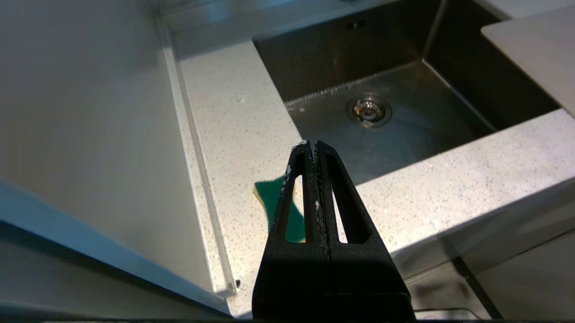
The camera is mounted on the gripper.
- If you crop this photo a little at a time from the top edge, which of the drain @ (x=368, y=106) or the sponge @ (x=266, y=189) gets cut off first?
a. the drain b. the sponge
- a
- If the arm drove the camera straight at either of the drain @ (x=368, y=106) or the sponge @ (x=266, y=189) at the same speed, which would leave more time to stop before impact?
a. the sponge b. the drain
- b
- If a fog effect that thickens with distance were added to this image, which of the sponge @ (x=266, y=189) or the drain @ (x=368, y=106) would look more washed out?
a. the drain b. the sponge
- a
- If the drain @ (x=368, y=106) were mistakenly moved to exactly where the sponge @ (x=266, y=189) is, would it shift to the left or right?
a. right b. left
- b
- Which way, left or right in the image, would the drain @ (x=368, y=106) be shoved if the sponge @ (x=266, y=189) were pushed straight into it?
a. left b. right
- b
